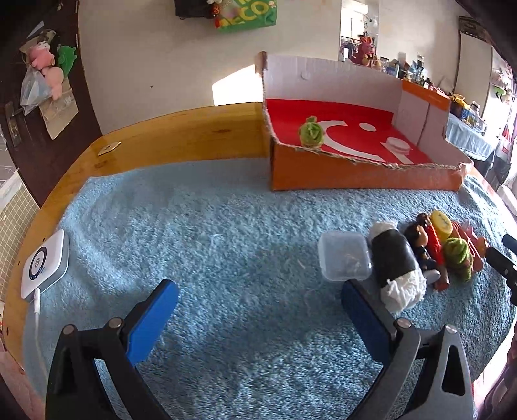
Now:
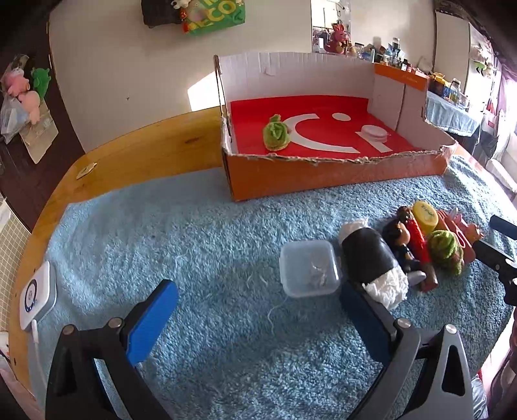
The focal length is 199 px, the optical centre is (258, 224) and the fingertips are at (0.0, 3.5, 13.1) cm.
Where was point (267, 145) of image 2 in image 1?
[303, 143]
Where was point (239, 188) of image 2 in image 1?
[279, 178]
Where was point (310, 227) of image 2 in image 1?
[342, 221]
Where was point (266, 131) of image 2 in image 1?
[303, 130]
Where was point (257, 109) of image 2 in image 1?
[291, 109]
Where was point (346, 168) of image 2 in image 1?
[378, 171]
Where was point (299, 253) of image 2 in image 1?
[337, 241]
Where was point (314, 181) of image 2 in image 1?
[346, 180]
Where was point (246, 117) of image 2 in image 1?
[281, 115]
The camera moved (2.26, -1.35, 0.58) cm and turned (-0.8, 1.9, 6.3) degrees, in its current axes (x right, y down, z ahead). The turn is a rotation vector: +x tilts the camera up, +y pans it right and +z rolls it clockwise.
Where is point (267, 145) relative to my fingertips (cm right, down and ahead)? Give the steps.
Match in image 1: (303, 143)
Lens distortion: too large to triangulate
Depth ≈ 19.2 cm
Right of the camera ≈ 0.9 cm
Down from the camera ≈ -8.1 cm
From the fingertips = (right, down, depth) − fingertips = (0.9, -8.1, 19.2) − (0.0, 3.5, 13.1) = (0.9, -11.6, 6.1) cm
Between the fingers? no
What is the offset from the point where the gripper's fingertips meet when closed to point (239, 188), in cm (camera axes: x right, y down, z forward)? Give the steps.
Match in image 1: (279, 178)
Lens distortion: small
Corrected for the turn = (279, 178) rotated by (0.8, -1.9, -6.3) degrees = (267, 174)
Parallax in x = 267 − 239 = 28 px
Pixels from centre = 267 − 258 = 9 px
Depth = (focal length × move right − pixels from centre × move ahead) ÷ parallax = (199 × 2.26 − 9 × 0.58) ÷ 28 = (449.74 − 5.22) ÷ 28 = 444.52 ÷ 28 = 15.9 cm
Right of the camera = (x − centre x) × depth ÷ focal length = (239 − 258) × 15.9 ÷ 199 = -1.5 cm
Down from the camera = (y − centre y) × depth ÷ focal length = (188 − 224) × 15.9 ÷ 199 = -2.9 cm
From the fingertips = (right, down, depth) − fingertips = (-1.5, -2.9, 15.9) − (0.0, 3.5, 13.1) = (-1.5, -6.4, 2.8) cm
Between the fingers? no
